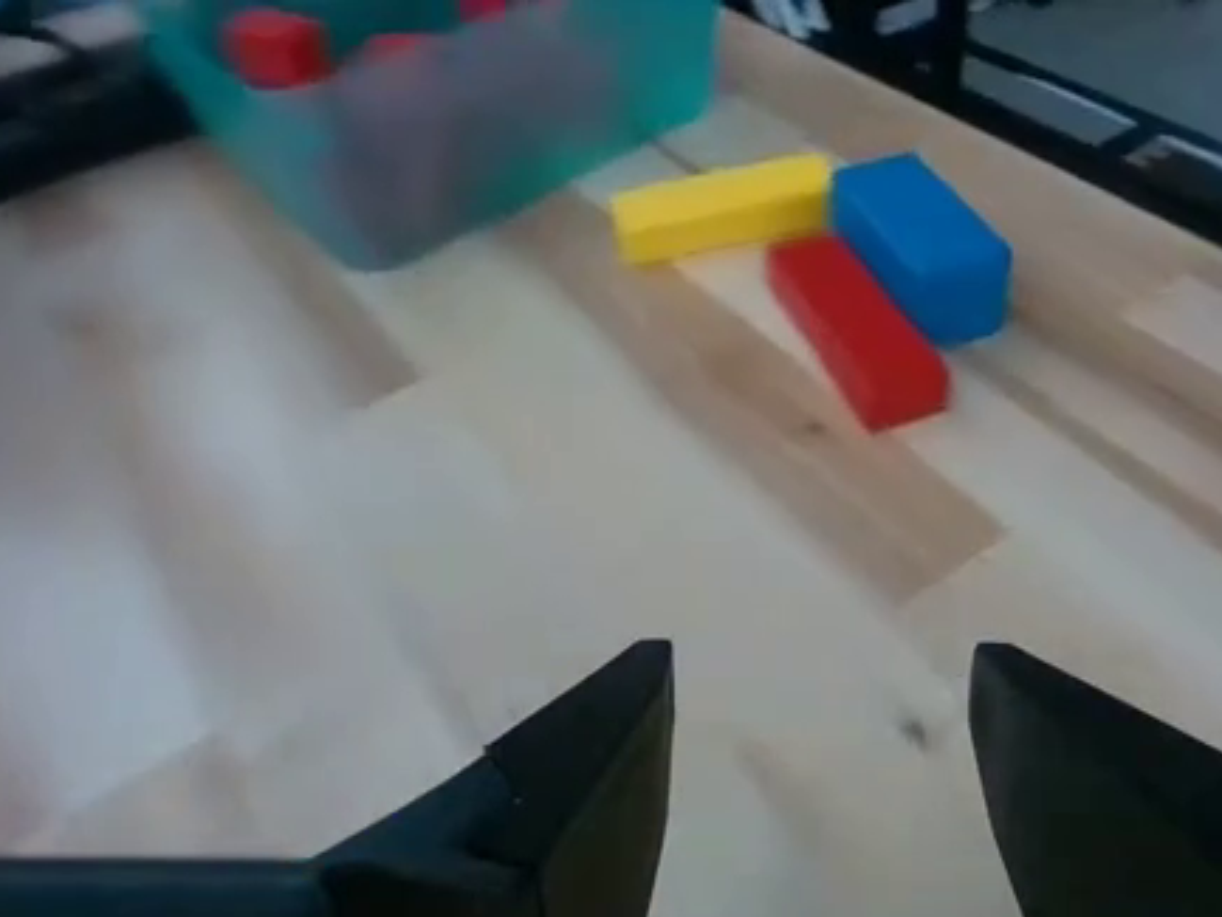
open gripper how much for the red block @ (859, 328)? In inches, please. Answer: 1.1 inches
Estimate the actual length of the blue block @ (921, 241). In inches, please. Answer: 2.7 inches
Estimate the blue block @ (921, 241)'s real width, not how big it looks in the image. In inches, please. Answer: 1.4 inches
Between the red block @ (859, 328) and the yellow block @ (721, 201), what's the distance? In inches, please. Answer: 3.2 inches
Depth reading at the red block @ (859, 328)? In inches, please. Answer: 10.2 inches
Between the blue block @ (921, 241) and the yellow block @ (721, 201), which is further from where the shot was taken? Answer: the yellow block
